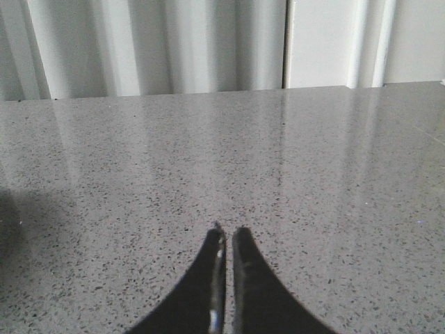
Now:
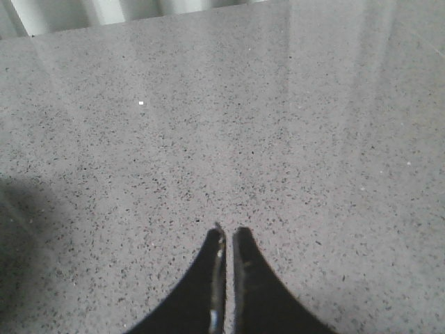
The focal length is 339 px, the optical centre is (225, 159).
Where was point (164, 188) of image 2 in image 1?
[157, 204]
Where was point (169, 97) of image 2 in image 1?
[171, 143]
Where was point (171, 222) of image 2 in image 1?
[160, 229]
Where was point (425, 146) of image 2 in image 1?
[407, 187]
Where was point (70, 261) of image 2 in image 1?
[52, 255]
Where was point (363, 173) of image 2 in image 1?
[349, 203]
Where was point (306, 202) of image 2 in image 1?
[294, 221]
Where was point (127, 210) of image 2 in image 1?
[118, 219]
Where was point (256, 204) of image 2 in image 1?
[245, 220]
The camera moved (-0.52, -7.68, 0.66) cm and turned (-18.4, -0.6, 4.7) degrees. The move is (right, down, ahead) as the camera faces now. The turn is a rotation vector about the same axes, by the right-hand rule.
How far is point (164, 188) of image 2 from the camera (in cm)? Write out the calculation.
Match in image 1: (157, 204)
Lens distortion: small
With the camera's turn undone = (157, 204) rotated by (18.4, 0.6, -4.7) degrees = (160, 100)
Disparity in y = 100 - 188 = -88 px
Pixels from centre = 100 - 159 = -59 px
Depth = (focal length * move down - pixels from centre * move ahead) / disparity = (339 * (-7.68) - (-59) * 0.66) / (-88) = (-2603.52 - (-38.94)) / (-88) = -2564.58 / (-88) = 29.1 cm
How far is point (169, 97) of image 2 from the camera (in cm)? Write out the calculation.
Match in image 1: (171, 143)
Lens distortion: small
With the camera's turn undone = (171, 143) rotated by (18.4, 0.6, -4.7) degrees = (165, 33)
Disparity in y = 33 - 97 = -64 px
Pixels from centre = 33 - 159 = -126 px
Depth = (focal length * move down - pixels from centre * move ahead) / disparity = (339 * (-7.68) - (-126) * 0.66) / (-64) = (-2603.52 - (-83.16)) / (-64) = -2520.36 / (-64) = 39.4 cm
